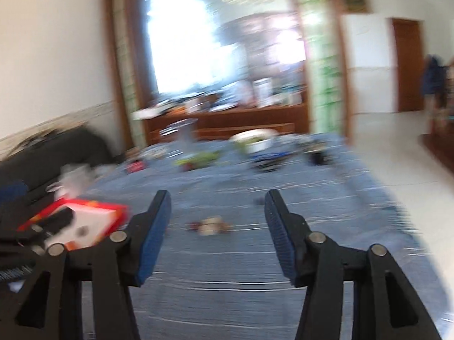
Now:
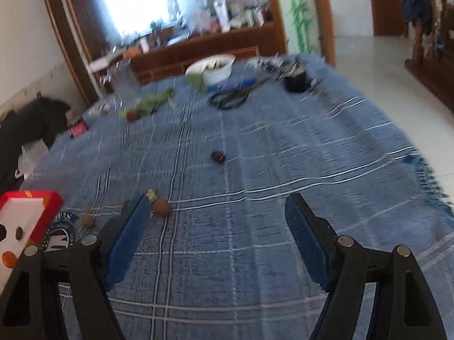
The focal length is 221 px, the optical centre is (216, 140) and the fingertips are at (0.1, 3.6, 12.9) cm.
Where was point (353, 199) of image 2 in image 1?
[348, 229]
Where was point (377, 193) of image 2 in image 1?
[364, 226]
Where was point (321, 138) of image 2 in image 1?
[331, 195]
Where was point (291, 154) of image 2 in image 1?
[310, 204]
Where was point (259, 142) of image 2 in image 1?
[288, 195]
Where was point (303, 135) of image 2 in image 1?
[319, 193]
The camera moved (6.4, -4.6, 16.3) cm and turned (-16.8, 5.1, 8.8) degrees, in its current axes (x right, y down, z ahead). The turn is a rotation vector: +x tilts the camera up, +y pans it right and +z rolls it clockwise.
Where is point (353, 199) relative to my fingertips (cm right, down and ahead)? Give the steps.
Same point in image 1: (348, 229)
Lens distortion: too large to triangulate
Estimated depth ≈ 22.0 cm
Right of the camera ≈ 16.3 cm
Down from the camera ≈ 7.0 cm
From the fingertips = (right, down, depth) - fingertips = (16.3, 7.0, 22.0) - (0.1, 3.6, 12.9) = (16.2, 3.4, 9.1) cm
If I closed now, would that point be between the fingertips? no
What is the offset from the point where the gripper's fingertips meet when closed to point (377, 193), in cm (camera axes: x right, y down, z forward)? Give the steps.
Same point in image 1: (364, 226)
Lens distortion: too large to triangulate
Estimated depth ≈ 21.0 cm
Right of the camera ≈ 19.6 cm
Down from the camera ≈ 6.4 cm
From the fingertips = (right, down, depth) - fingertips = (19.6, 6.4, 21.0) - (0.1, 3.6, 12.9) = (19.5, 2.8, 8.1) cm
If I closed now, would that point be between the fingertips? no
